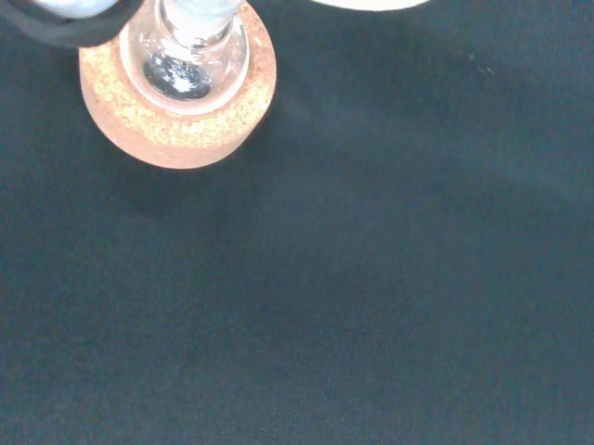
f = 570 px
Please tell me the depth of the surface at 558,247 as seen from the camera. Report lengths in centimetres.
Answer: 31.6 centimetres
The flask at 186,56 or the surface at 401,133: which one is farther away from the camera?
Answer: the surface at 401,133
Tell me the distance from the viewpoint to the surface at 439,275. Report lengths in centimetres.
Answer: 28.7 centimetres
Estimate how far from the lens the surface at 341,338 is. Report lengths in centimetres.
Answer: 26.3 centimetres
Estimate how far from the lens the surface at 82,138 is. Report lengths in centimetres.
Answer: 23.8 centimetres
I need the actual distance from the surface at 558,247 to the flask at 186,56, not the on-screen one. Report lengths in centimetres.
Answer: 22.5 centimetres
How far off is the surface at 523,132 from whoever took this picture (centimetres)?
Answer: 32.1 centimetres
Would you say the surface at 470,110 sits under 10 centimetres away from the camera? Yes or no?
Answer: no
